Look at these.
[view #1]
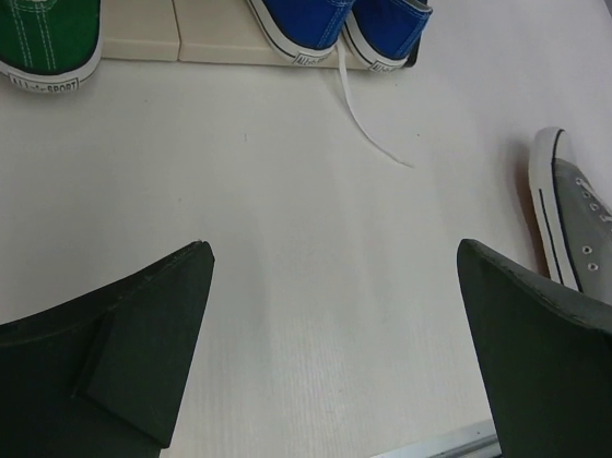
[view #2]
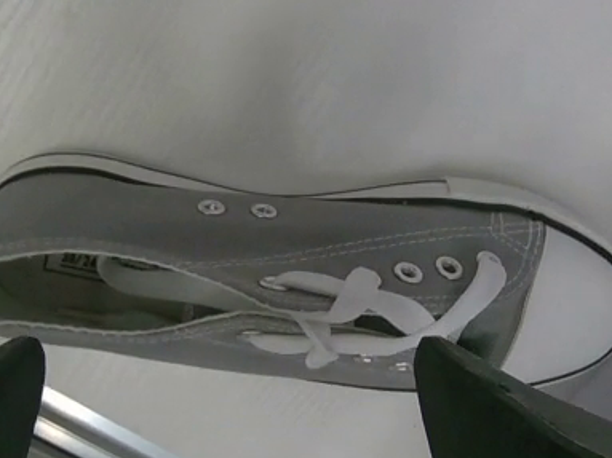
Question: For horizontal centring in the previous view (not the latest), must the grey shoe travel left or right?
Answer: Left.

